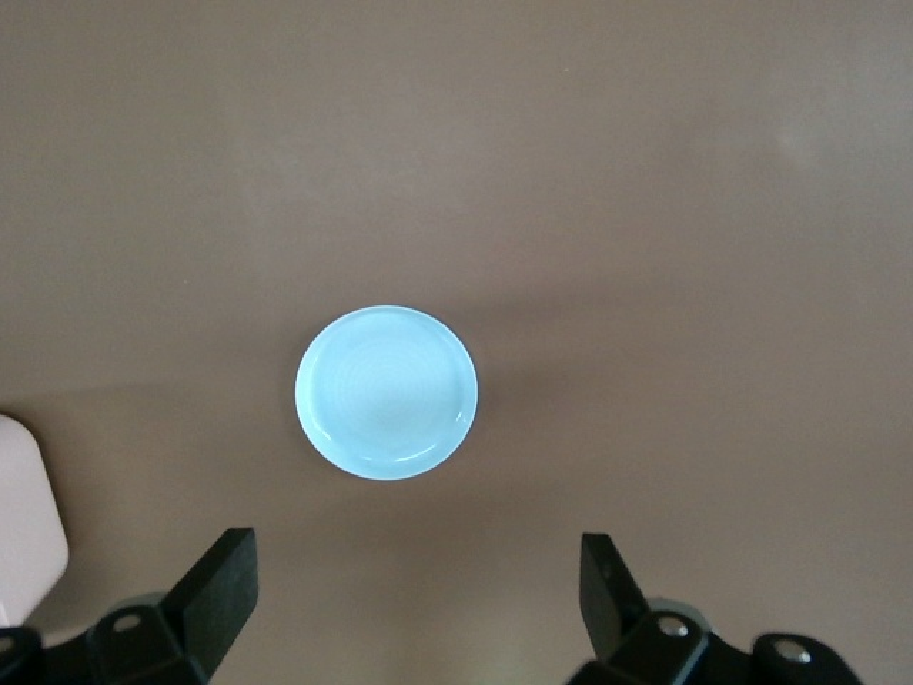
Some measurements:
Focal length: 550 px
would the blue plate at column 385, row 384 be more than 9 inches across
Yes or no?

No

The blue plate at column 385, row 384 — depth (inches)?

~22.8 inches

